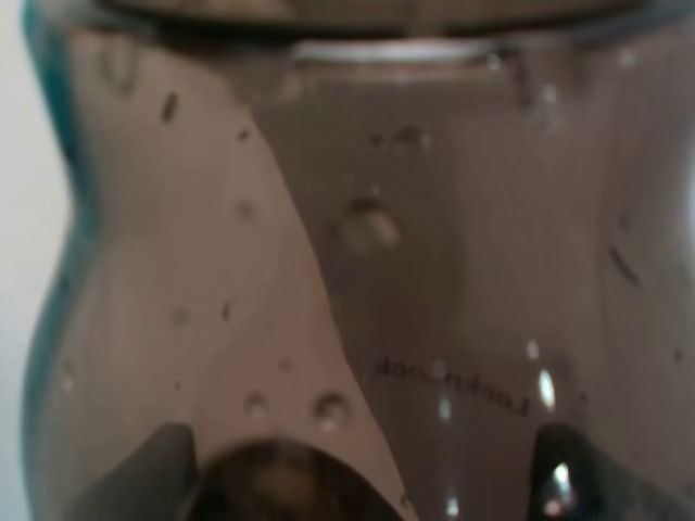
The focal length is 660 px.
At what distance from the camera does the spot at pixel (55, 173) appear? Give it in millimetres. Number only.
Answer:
209
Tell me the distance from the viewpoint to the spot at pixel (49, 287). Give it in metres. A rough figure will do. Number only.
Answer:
0.20
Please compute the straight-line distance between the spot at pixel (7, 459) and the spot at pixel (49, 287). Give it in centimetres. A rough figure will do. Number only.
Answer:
5
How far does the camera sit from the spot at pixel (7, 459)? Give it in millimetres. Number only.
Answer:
185
